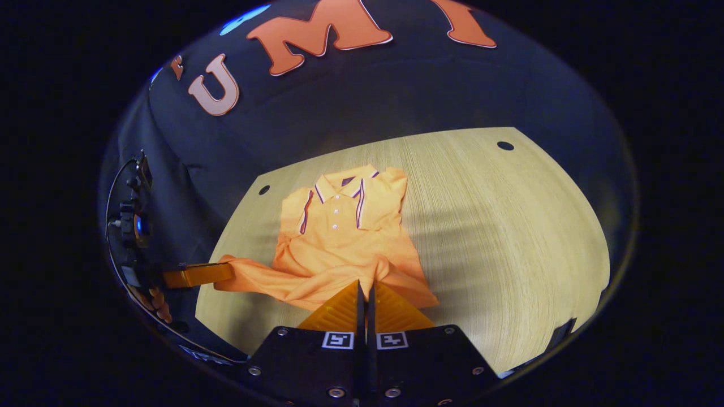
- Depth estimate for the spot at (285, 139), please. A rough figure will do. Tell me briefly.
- Roughly 57 centimetres from the viewpoint.
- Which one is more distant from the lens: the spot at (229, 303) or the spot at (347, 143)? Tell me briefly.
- The spot at (347, 143) is deeper.
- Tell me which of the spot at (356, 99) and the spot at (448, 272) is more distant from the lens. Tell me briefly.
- The spot at (356, 99) lies farther out.
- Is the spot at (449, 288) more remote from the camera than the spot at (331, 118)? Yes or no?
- no
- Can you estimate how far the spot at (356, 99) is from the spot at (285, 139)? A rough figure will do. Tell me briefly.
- I'd say 30 centimetres.
